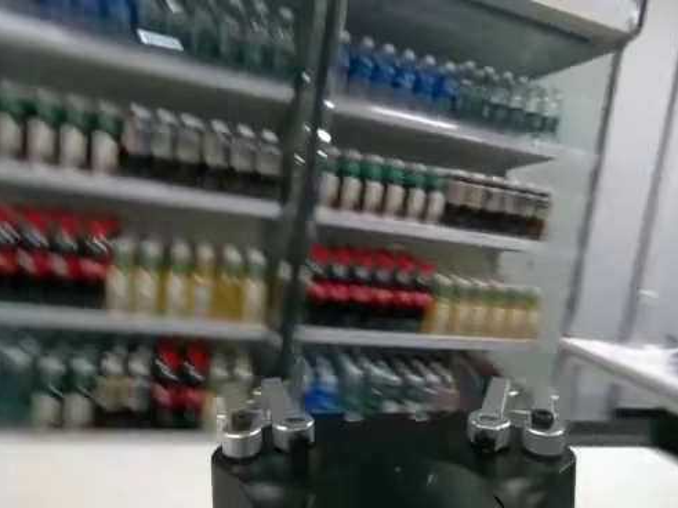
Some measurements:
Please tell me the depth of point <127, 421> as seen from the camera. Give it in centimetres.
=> 126.8 cm
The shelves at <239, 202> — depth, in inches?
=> 50.8 in
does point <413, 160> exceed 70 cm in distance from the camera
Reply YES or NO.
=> YES
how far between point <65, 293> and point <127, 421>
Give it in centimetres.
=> 39.1 cm
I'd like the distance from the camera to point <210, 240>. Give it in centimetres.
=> 158.1 cm
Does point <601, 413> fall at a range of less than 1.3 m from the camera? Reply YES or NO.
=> NO
